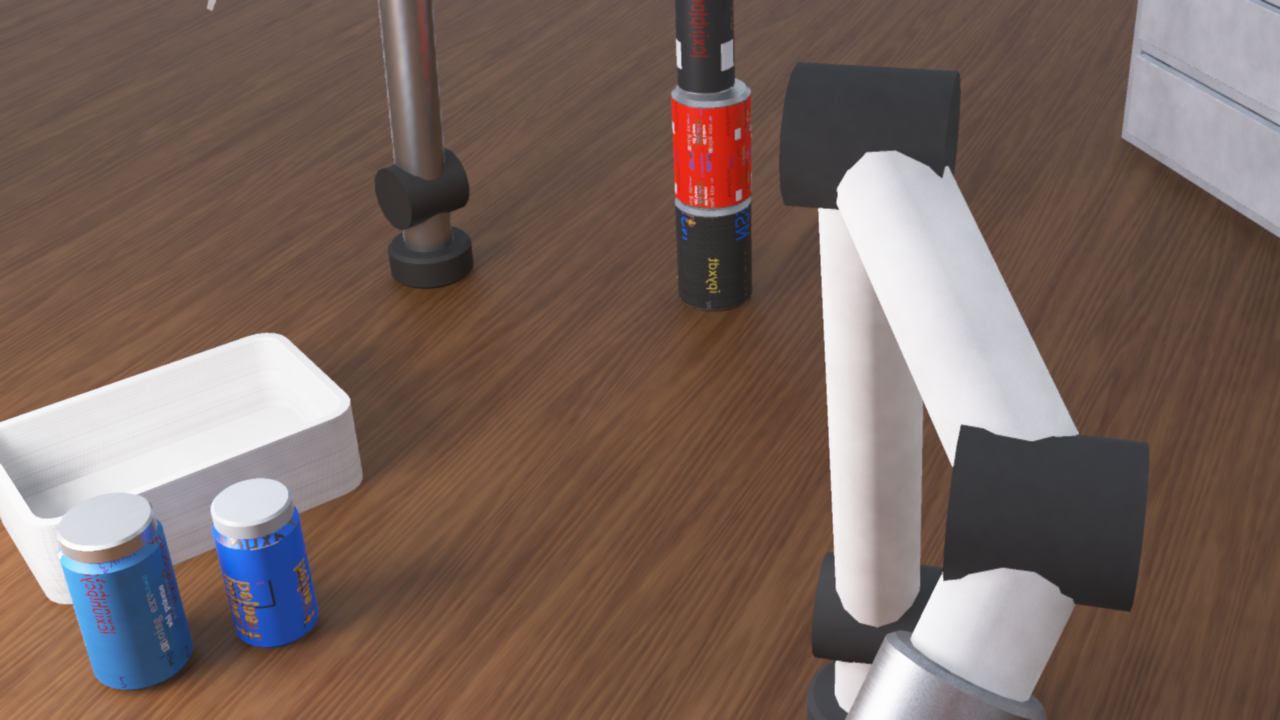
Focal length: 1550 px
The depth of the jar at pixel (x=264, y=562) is 3.6 feet.
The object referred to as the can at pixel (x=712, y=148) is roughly 0.4 feet long.
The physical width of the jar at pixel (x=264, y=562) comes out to 0.2 feet.
